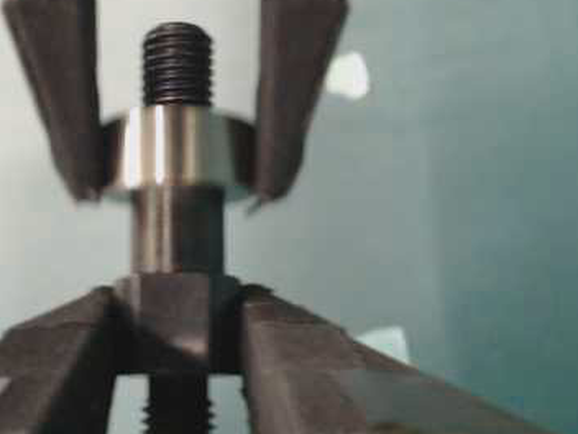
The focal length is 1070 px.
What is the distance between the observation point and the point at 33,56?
138 millimetres

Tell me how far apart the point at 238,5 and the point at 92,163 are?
0.162 metres

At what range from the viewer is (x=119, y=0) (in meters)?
0.319

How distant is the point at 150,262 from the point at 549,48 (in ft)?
0.550

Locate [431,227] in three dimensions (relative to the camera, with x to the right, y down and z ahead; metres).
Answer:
(0.034, 0.003, 0.263)

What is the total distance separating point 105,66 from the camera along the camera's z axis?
0.304m

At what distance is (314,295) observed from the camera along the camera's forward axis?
25.4cm

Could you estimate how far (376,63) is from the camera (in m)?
0.295

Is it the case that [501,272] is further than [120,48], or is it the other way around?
[120,48]

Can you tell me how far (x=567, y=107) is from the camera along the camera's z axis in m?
0.280

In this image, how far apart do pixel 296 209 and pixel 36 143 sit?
2.96 inches

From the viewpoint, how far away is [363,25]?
30.3cm

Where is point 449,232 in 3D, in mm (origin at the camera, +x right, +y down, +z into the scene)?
(39, 4, 262)

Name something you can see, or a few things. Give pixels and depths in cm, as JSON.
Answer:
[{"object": "threaded stub", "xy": [178, 421], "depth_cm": 15.5}, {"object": "washer", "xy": [171, 150], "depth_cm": 15.9}]

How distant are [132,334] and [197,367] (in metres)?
0.011

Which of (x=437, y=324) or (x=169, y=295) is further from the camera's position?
(x=437, y=324)

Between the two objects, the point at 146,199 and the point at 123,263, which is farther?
the point at 123,263

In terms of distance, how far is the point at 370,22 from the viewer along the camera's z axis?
0.303 m
